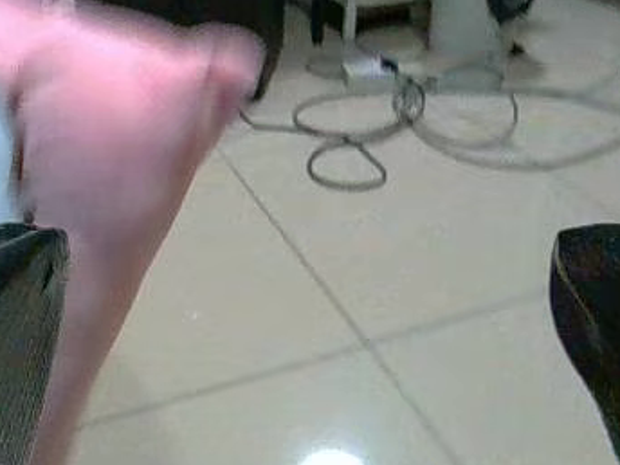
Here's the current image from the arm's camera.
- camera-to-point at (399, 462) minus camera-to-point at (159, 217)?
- 598 mm
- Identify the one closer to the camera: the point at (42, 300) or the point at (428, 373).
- The point at (42, 300)
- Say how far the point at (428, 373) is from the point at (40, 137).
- 775 mm
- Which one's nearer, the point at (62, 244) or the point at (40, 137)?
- The point at (62, 244)
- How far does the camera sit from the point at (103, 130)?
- 236 mm
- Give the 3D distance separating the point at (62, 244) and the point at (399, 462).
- 787 mm
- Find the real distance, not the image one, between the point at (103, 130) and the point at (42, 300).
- 155 mm
